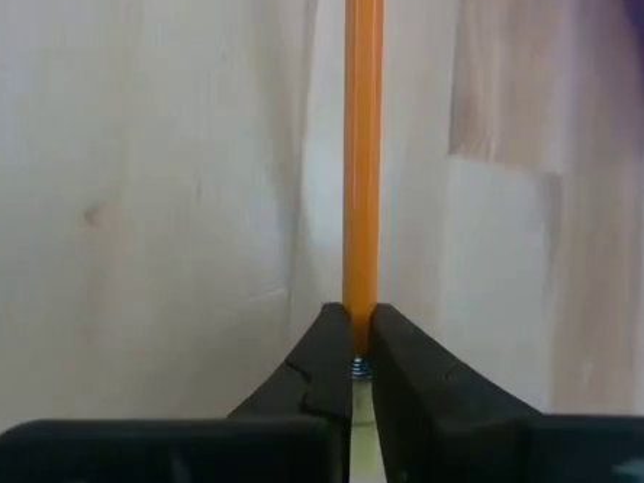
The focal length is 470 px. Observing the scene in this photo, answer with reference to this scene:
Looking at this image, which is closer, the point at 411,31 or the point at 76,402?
the point at 76,402

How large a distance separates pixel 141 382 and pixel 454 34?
0.424 feet

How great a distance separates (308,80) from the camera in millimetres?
125

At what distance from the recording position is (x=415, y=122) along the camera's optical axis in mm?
136

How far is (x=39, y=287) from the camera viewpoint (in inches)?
4.09

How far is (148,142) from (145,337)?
1.83 inches

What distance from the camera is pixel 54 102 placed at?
0.105 metres

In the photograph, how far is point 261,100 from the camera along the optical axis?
12.1 cm

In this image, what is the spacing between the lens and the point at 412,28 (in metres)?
0.136

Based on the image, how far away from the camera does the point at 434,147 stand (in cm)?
13.7

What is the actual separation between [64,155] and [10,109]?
0.015m

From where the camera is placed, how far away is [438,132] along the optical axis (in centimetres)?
13.8

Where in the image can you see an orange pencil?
(363,151)

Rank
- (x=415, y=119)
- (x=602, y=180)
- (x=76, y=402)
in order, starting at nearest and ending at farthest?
(x=76, y=402) → (x=415, y=119) → (x=602, y=180)

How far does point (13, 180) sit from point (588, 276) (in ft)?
0.545

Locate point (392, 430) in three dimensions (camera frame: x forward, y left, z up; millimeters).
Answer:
(76, -11, -30)

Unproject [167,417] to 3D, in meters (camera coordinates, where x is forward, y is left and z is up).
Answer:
(0.112, 0.037, -0.042)

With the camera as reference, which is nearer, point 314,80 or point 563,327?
point 314,80
